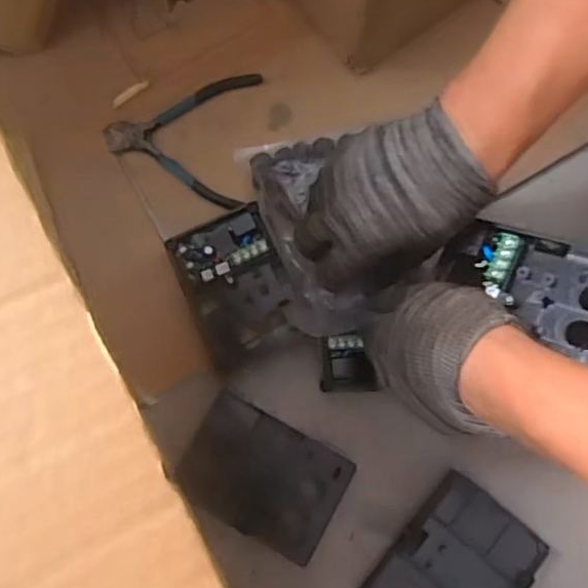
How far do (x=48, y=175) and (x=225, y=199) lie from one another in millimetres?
164

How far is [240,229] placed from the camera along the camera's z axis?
1.657ft

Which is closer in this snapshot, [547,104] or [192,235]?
[547,104]

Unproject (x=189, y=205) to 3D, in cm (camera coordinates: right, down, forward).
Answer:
(-9.2, -7.8, 54.1)

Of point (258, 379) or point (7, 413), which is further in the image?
point (258, 379)

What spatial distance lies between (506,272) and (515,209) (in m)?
0.140

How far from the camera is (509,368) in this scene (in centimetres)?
30.8

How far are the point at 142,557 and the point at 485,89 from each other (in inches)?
12.07

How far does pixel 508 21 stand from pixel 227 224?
0.855 feet

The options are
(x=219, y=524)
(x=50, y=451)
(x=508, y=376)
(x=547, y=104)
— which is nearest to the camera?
(x=50, y=451)

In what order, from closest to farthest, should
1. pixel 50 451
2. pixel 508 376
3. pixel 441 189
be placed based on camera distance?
pixel 50 451 → pixel 508 376 → pixel 441 189

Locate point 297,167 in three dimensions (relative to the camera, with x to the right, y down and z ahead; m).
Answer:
(0.003, -0.106, 0.519)

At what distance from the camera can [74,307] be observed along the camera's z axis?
185 mm

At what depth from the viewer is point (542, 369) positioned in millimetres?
295

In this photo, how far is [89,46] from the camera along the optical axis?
573mm

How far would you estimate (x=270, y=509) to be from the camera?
0.470 meters

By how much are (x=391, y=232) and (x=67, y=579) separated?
0.902 ft

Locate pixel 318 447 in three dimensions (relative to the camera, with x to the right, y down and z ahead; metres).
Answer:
(0.019, 0.121, 0.490)

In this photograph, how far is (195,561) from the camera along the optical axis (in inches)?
6.83

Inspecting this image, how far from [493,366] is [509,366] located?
0.010 meters

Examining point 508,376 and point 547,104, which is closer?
point 508,376

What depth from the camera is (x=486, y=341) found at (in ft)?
1.077

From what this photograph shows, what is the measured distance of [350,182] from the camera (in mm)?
398
